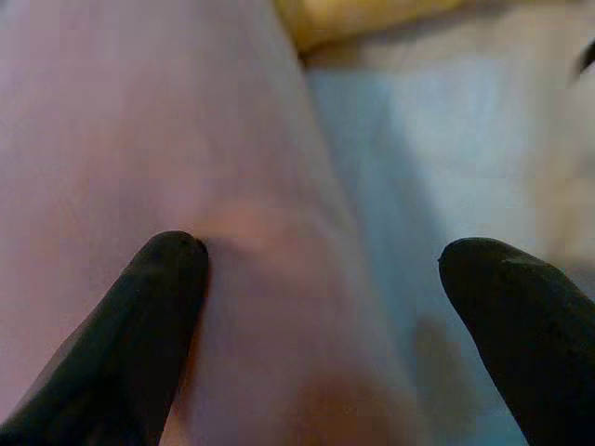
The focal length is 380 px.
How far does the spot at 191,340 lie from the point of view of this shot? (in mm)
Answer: 92 mm.
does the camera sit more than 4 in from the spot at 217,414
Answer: No.
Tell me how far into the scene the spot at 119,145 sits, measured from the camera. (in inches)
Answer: 4.6 in.
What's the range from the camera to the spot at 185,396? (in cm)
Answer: 8.8 cm.
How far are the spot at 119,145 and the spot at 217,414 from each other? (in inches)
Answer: 3.2 in.
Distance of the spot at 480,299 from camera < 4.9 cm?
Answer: No.
